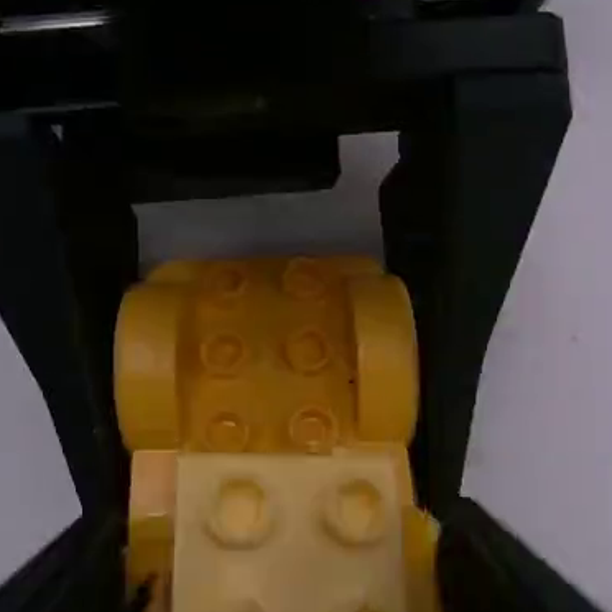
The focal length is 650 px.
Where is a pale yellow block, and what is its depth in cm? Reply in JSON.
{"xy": [303, 565], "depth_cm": 8.7}
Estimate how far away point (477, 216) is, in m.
0.099
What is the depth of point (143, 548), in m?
0.093
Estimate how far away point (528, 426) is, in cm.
14.1
